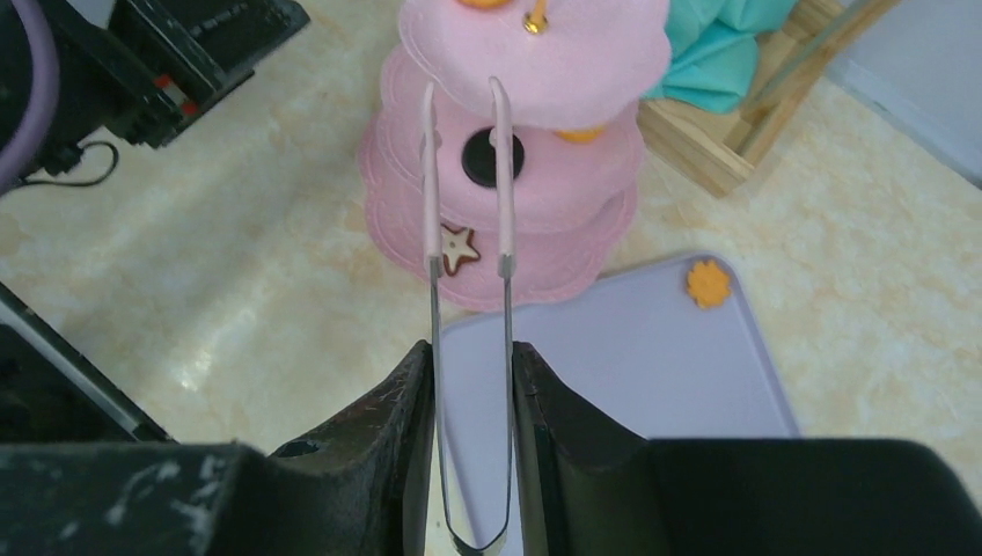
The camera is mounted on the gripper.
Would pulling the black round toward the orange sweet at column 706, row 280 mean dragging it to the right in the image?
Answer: yes
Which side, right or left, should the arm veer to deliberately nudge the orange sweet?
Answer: right
